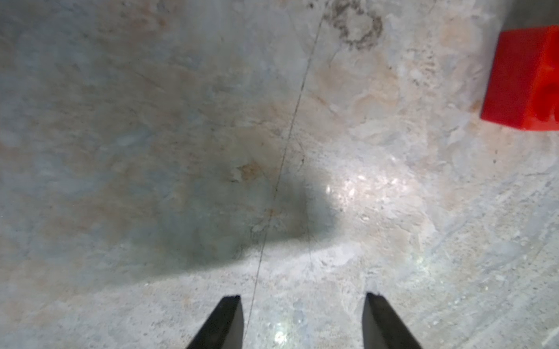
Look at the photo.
[request] Tell me if the surface at (209, 91) is farther away than the surface at (529, 174).
[reply] No.
[request] Okay, the surface at (44, 43) versus the surface at (418, 192): which one's closer to the camera?
[reply] The surface at (44, 43).
[request] What's the range from the camera to the surface at (260, 62), in millimetres?
[reply] Approx. 88 mm.
[request] At what distance from the camera does the surface at (517, 84) appear, in millimetres?
[reply] Approx. 86 mm.
[request] What's the camera depth reading for the surface at (312, 192), in millimetres?
[reply] Approx. 107 mm.
